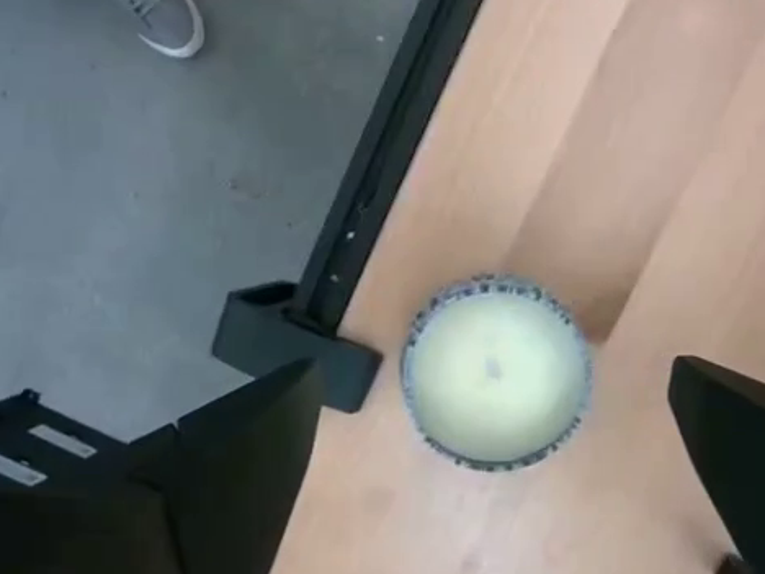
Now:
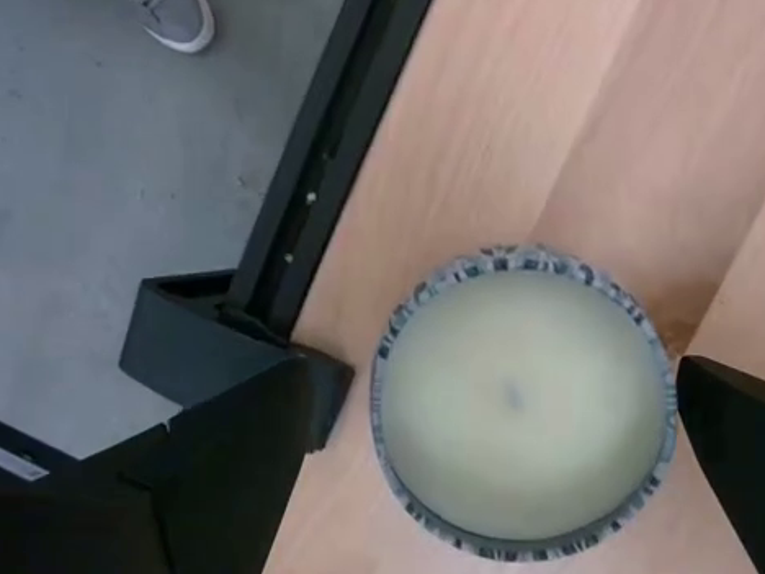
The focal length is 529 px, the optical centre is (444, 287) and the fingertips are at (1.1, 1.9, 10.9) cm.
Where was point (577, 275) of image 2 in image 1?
[530, 295]
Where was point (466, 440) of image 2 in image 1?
[465, 398]
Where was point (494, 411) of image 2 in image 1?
[482, 381]
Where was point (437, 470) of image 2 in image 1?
[444, 417]
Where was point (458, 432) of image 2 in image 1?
[459, 393]
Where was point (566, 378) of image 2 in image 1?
[526, 359]
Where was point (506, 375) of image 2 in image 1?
[489, 358]
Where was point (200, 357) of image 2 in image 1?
[274, 347]
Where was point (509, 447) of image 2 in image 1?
[491, 403]
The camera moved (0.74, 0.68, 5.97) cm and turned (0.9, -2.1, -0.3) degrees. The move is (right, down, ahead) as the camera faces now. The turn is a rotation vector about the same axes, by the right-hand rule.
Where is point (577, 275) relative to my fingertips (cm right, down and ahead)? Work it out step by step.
Same point in image 1: (530, 295)
Lens distortion: small
With the camera's turn undone = (530, 295) rotated by (-0.9, 2.1, 0.3) degrees = (550, 304)
Parallax in y = 304 − 275 = 29 px
Pixels from centre = 304 − 287 = 17 px
Depth = (focal length × move down − pixels from centre × move ahead) / parallax = (529 × 0.68 − 17 × 5.97) / 29 = (359.72 − 101.49) / 29 = 258.23 / 29 = 8.9 cm
Right of the camera = (x − centre x) × depth / focal length = (577 − 444) × 8.9 / 529 = 2.2 cm
Down from the camera = (y − centre y) × depth / focal length = (275 − 287) × 8.9 / 529 = -0.2 cm
Offset = (right, down, depth) − fingertips = (2.2, -0.2, 8.9) − (1.1, 1.9, 10.9) = (1.1, -2.1, -2.0) cm
Between the fingers? no
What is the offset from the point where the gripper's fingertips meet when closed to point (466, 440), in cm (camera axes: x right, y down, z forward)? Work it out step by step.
Same point in image 1: (465, 398)
Lens distortion: small
With the camera's turn undone = (465, 398) rotated by (-0.9, 2.1, 0.3) degrees = (484, 407)
Parallax in y = 407 − 440 = -33 px
Pixels from centre = 407 − 287 = 120 px
Depth = (focal length × move down − pixels from centre × move ahead) / parallax = (529 × 0.68 − 120 × 5.97) / (-33) = (359.72 − 716.4) / (-33) = -356.68 / (-33) = 10.8 cm
Right of the camera = (x − centre x) × depth / focal length = (466 − 444) × 10.8 / 529 = 0.4 cm
Down from the camera = (y − centre y) × depth / focal length = (440 − 287) × 10.8 / 529 = 3.1 cm
Offset = (right, down, depth) − fingertips = (0.4, 3.1, 10.8) − (1.1, 1.9, 10.9) = (-0.7, 1.2, -0.1) cm
Between the fingers? maybe
